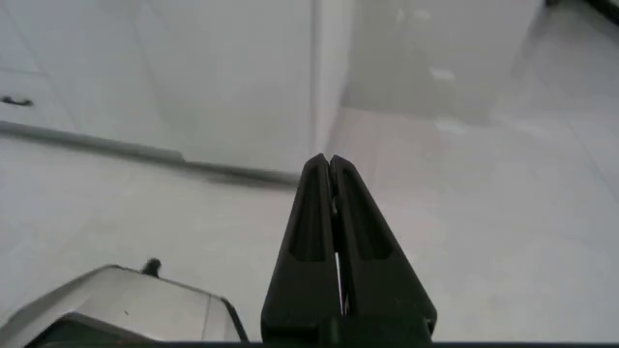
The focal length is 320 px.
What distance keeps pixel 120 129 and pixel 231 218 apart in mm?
468

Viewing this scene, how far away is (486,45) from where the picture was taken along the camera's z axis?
1.084 m

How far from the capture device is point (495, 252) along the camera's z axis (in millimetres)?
825

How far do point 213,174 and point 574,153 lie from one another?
1.243 metres

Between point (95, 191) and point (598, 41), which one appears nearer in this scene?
point (95, 191)

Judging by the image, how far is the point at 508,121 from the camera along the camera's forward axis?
3.986 feet

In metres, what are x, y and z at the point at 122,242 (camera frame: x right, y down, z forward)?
(-0.520, 0.187, 0.876)

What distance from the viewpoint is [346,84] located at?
1.294m

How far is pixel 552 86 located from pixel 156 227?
1702 millimetres

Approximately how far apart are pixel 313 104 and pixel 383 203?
15.33 inches

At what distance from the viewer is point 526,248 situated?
2.731 feet

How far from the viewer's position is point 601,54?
1621 mm

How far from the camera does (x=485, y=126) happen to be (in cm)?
120.0

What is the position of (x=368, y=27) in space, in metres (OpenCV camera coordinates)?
(0.217, -0.534, 1.125)

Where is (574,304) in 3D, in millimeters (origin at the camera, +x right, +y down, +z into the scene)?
(626, 301, 728)

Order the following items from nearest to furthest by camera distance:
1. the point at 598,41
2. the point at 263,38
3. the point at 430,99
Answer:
the point at 263,38 → the point at 430,99 → the point at 598,41

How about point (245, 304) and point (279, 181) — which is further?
point (279, 181)

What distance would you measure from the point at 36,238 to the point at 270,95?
802mm

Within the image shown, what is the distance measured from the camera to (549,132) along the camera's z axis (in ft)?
3.816

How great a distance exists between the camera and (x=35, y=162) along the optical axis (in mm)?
1126

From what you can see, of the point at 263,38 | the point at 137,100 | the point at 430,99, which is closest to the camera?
the point at 263,38

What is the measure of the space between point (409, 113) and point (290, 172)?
0.618 m

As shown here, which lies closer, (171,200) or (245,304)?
(245,304)
